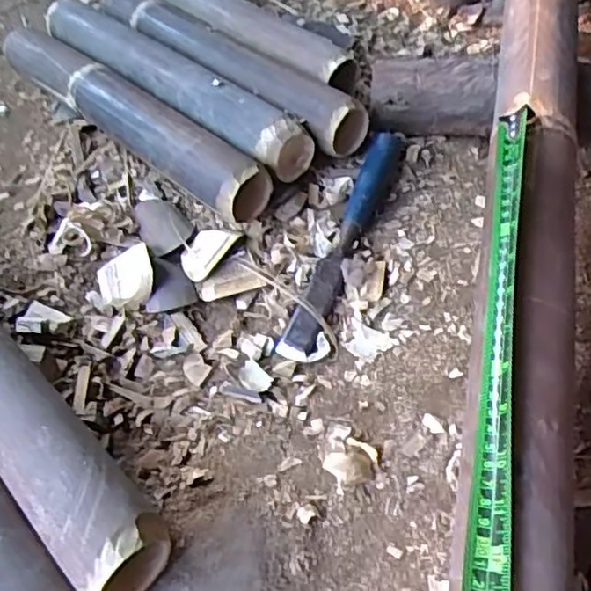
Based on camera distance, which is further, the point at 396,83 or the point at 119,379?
the point at 396,83

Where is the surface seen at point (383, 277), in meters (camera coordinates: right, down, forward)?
(0.071, -0.015, 0.521)

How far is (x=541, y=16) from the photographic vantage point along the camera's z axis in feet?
1.728

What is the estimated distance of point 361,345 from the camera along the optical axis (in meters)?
0.485

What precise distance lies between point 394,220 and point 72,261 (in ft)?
0.917

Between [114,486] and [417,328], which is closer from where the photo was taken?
[114,486]

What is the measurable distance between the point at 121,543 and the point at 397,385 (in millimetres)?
218

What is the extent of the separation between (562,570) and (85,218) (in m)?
0.438

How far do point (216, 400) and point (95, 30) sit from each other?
44.8 centimetres

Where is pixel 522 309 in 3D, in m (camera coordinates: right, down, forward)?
(0.136, 0.008, 0.383)

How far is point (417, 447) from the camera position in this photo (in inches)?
16.97

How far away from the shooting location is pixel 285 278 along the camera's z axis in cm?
52.0

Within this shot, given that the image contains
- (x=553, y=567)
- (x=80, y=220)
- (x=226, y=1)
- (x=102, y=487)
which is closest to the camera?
(x=553, y=567)

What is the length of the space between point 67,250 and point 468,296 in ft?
1.108

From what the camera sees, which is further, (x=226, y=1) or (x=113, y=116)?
(x=226, y=1)

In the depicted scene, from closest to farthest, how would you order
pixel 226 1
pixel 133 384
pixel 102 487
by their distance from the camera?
pixel 102 487, pixel 133 384, pixel 226 1

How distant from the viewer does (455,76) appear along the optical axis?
568 millimetres

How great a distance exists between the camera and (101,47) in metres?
0.660

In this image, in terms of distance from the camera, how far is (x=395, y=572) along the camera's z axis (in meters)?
0.387

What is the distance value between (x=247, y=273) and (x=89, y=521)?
0.239 m

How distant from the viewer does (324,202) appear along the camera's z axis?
0.561 meters

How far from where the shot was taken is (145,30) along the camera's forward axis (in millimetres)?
675

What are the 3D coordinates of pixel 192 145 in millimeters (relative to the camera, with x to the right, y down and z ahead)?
(-86, -125, 533)
